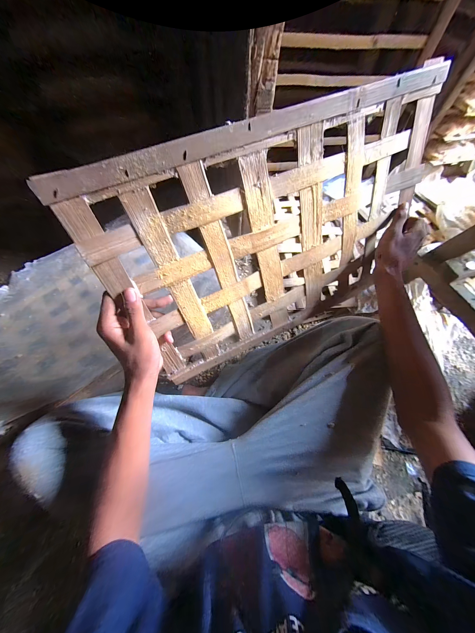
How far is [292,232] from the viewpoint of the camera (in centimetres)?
31.2

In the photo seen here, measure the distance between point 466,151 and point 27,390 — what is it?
159.8 centimetres

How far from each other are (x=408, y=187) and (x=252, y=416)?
52.5 centimetres

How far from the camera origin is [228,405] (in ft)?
1.399

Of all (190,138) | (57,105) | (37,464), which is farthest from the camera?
(57,105)

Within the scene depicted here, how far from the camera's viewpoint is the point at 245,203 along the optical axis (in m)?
0.267

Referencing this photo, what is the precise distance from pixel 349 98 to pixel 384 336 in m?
0.358

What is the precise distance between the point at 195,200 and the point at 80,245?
0.450 ft

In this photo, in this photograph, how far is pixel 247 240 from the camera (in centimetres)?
28.9

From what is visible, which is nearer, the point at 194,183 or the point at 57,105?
the point at 194,183

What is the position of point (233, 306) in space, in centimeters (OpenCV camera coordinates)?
(-0.8, -1.7, 33.9)

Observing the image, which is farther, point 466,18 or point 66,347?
point 466,18

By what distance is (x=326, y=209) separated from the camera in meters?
0.318

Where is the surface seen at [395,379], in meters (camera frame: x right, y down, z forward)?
(0.275, 0.109, 0.349)

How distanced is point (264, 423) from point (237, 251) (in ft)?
0.976

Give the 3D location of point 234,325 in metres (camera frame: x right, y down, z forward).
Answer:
(-0.006, 0.015, 0.357)

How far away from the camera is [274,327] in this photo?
1.313ft

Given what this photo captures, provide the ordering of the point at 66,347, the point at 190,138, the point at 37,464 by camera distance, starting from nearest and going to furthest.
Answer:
the point at 190,138
the point at 37,464
the point at 66,347

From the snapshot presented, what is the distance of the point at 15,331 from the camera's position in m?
0.432

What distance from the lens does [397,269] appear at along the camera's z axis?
352 millimetres

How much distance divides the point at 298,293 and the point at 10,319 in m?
0.617

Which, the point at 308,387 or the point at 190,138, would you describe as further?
the point at 308,387

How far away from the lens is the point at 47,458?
1.001ft
